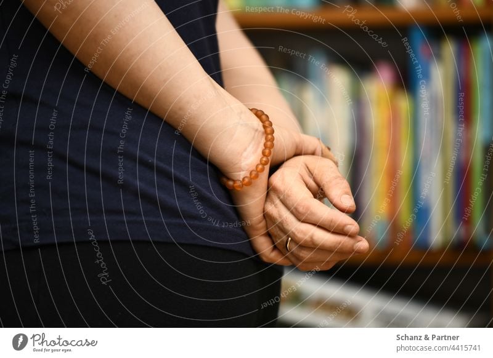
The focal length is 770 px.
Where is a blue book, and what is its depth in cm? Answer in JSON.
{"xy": [420, 133], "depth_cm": 101.3}
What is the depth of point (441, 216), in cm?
102.3
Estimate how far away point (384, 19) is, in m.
1.025
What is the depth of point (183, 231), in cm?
56.4
